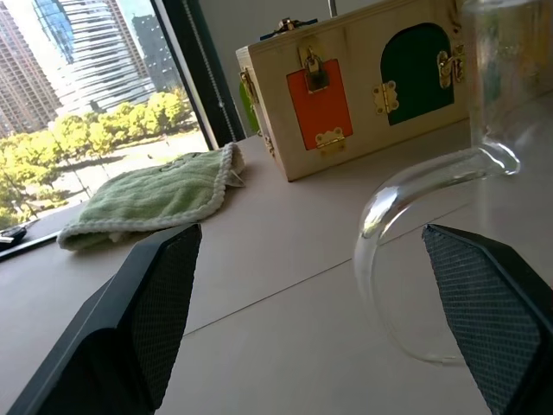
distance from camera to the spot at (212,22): 64 centimeters.
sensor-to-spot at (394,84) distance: 33 centimeters.
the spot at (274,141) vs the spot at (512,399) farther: The spot at (274,141).
